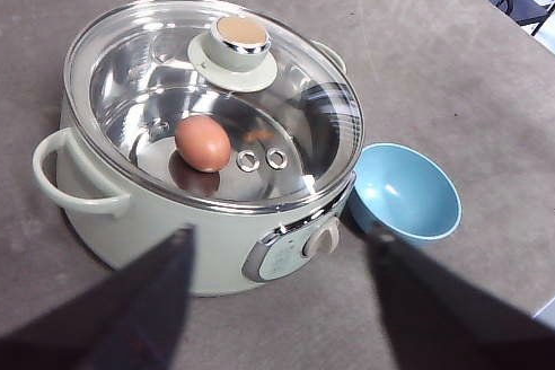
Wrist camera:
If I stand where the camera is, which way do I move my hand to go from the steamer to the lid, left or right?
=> right
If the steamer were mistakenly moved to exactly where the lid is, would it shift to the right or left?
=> right
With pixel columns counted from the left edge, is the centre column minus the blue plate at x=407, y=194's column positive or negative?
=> negative
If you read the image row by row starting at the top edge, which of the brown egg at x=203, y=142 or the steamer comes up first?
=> the brown egg
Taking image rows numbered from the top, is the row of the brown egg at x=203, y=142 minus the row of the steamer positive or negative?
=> negative
